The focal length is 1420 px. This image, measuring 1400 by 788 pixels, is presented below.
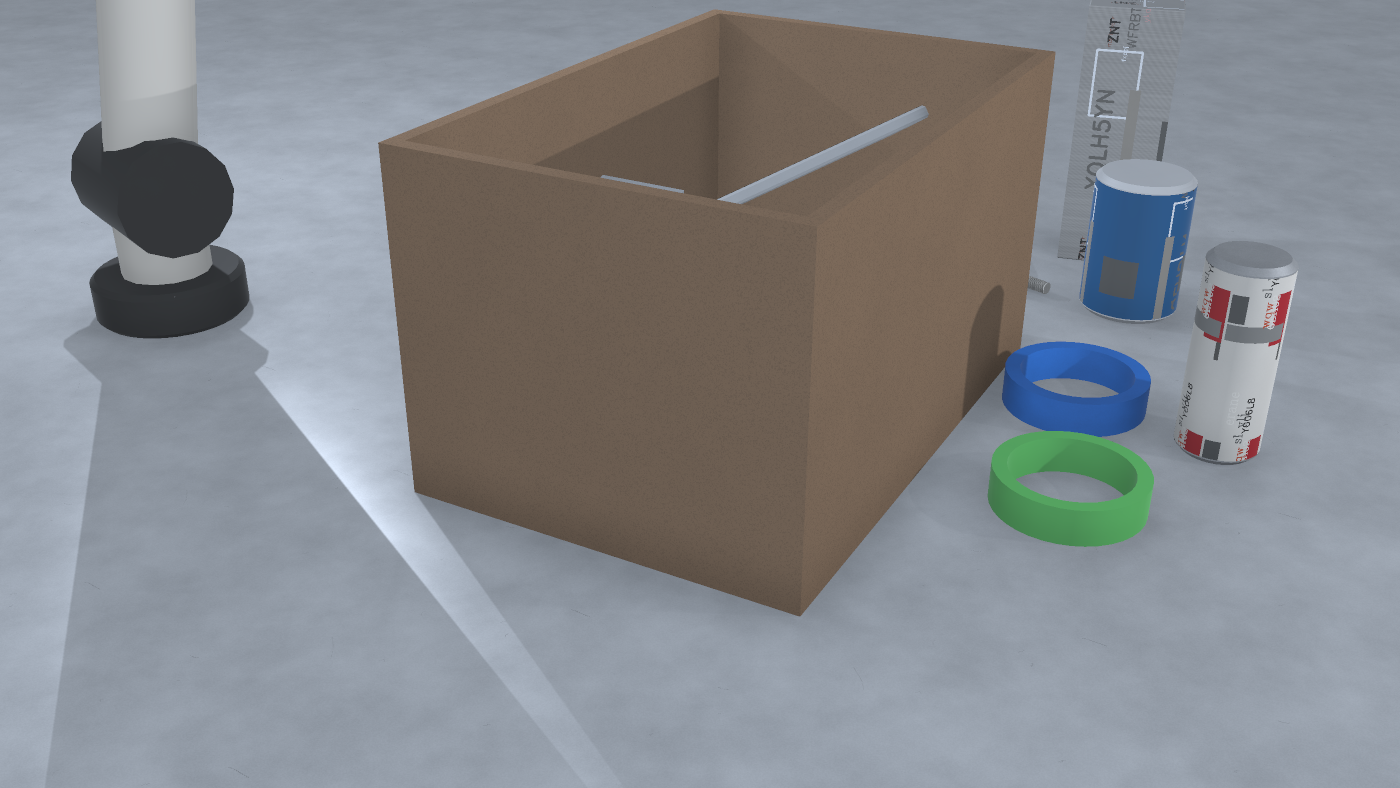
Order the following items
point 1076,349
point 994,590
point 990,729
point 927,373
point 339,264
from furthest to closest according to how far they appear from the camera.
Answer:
point 339,264 → point 1076,349 → point 927,373 → point 994,590 → point 990,729

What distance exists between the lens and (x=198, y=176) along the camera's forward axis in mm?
1031

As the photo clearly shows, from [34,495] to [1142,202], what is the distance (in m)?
0.778

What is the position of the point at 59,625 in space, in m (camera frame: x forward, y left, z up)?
(0.744, 0.336, -0.122)

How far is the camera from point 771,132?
1.066 meters

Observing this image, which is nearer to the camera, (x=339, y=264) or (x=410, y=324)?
(x=410, y=324)

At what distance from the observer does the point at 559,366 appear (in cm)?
76.4

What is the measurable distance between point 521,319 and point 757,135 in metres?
0.373

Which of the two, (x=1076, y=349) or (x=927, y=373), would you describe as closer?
(x=927, y=373)

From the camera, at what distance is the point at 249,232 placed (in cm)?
125.5

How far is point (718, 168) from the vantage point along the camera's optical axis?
1.101 meters

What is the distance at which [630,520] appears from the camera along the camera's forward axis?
0.785 m

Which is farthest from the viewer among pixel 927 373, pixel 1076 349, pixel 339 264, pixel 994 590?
pixel 339 264

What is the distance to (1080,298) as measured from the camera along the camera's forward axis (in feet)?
3.659

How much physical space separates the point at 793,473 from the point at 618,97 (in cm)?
34.9

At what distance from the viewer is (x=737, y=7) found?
207.8 cm

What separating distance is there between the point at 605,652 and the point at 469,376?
0.593 ft

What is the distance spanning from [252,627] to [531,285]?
23.2cm

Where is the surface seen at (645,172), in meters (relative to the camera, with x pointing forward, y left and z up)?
(1.004, 0.039, 0.157)

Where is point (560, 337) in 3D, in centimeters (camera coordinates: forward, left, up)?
(75.6, 7.4, 3.0)

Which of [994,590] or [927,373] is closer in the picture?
[994,590]

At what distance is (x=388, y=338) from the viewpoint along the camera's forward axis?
1.060 metres

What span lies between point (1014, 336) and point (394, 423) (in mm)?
443
